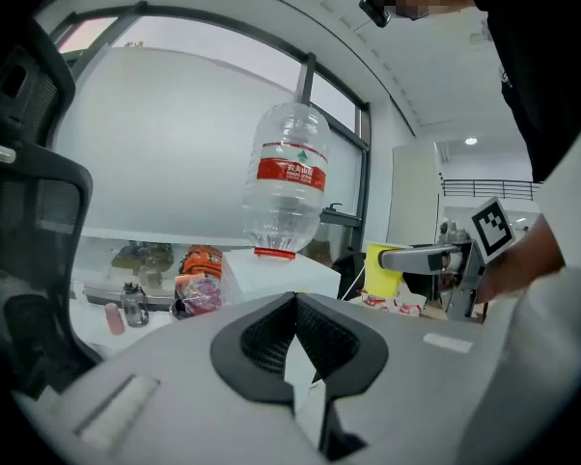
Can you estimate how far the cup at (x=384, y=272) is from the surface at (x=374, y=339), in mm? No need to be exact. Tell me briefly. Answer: Around 157 mm.
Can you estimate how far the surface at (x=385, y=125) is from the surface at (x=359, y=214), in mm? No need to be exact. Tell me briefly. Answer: Around 1049 mm.
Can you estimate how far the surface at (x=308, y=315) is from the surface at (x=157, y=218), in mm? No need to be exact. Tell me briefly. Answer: Around 863 mm.
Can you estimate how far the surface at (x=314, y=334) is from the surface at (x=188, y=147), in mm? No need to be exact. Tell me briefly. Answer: Around 917 mm.
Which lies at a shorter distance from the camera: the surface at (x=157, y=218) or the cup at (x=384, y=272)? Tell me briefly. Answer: The closer one is the cup at (x=384, y=272).
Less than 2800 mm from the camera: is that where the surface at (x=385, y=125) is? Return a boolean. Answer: true
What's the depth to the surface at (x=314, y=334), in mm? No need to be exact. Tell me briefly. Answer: 84 mm from the camera.
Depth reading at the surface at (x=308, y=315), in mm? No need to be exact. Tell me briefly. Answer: It's 91 mm away.
